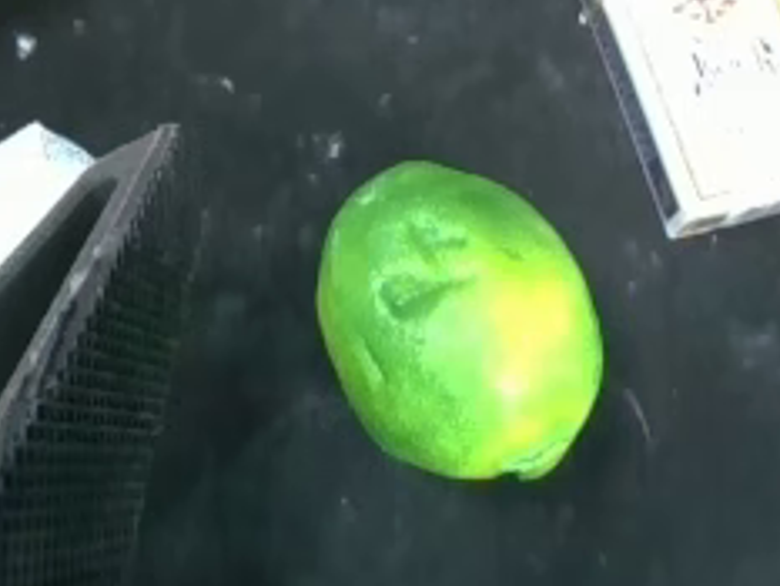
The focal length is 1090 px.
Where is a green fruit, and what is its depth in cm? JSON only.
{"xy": [453, 326], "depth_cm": 24.1}
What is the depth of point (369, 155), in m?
0.316
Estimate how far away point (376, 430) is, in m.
0.253
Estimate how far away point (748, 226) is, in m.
0.337
